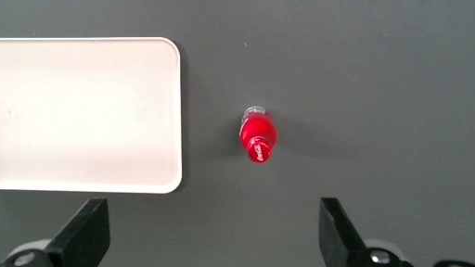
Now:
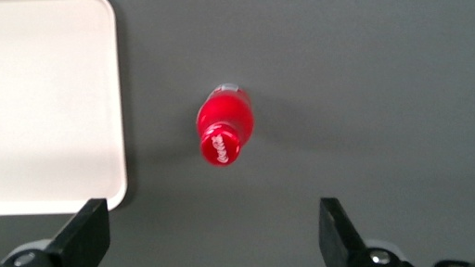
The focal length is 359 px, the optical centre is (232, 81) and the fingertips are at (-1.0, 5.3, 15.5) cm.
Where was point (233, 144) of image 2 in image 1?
[266, 150]
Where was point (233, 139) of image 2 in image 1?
[266, 147]
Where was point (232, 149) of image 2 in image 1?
[266, 154]
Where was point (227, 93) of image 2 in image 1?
[258, 114]
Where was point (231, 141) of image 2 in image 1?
[265, 148]
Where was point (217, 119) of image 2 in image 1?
[256, 134]
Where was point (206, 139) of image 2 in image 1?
[250, 147]
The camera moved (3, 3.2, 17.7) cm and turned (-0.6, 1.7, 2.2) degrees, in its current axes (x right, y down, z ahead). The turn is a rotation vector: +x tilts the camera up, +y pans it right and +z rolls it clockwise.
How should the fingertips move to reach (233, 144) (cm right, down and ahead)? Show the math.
In image 1: (266, 150)
Lens distortion: small
Without the rotation = (266, 150) rotated by (0.6, -1.7, -2.2) degrees = (258, 145)
Shift in x = 258 - 233 = 25 px
Pixels from centre = 258 - 232 = 26 px
Depth = (focal length · move right - pixels from centre · move ahead) / shift = (359 · 3 - 26 · 17.7) / 25 = (1077 - 460.2) / 25 = 616.8 / 25 = 24.7 cm
Right of the camera = (x - centre x) · depth / focal length = (233 - 232) · 24.7 / 359 = 0.1 cm
Down from the camera = (y - centre y) · depth / focal length = (144 - 81) · 24.7 / 359 = 4.3 cm
From the fingertips = (right, down, depth) - fingertips = (0.1, 4.3, 24.7) - (-1.0, 5.3, 15.5) = (1.1, -1.0, 9.2) cm
Between the fingers? no
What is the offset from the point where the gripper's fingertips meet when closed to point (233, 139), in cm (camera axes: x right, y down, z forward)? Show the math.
In image 1: (266, 147)
Lens distortion: small
Without the rotation = (266, 147) rotated by (0.6, -1.7, -2.2) degrees = (258, 142)
Shift in x = 258 - 233 = 25 px
Pixels from centre = 258 - 232 = 26 px
Depth = (focal length · move right - pixels from centre · move ahead) / shift = (359 · 3 - 26 · 17.7) / 25 = (1077 - 460.2) / 25 = 616.8 / 25 = 24.7 cm
Right of the camera = (x - centre x) · depth / focal length = (233 - 232) · 24.7 / 359 = 0.1 cm
Down from the camera = (y - centre y) · depth / focal length = (139 - 81) · 24.7 / 359 = 4.0 cm
From the fingertips = (right, down, depth) - fingertips = (0.1, 4.0, 24.7) - (-1.0, 5.3, 15.5) = (1.1, -1.3, 9.2) cm
Between the fingers? no
